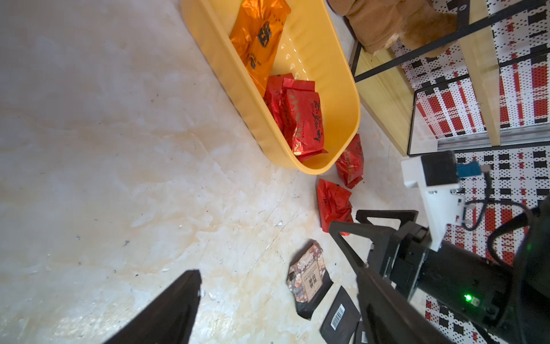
**How far must the end effector travel sideways and vertically to aim directly at the smooth glossy yellow plastic tub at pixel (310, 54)?
Options: left 5 cm, up 10 cm | right 5 cm, down 10 cm | left 5 cm, down 10 cm | right 5 cm, up 10 cm**
right 5 cm, up 10 cm

**How do I get my jaws over to the orange bag at pixel (256, 31)? Need all three directions.
Options: right 3 cm, up 12 cm, forward 22 cm | left 3 cm, down 12 cm, forward 22 cm | right 3 cm, down 12 cm, forward 22 cm | left 3 cm, up 12 cm, forward 22 cm**
left 3 cm, up 12 cm, forward 22 cm

**Question for the scene: gripper goes 59 cm ahead in its facing direction — is the smooth glossy yellow plastic tub still beyond it?
Options: Yes | No**
No

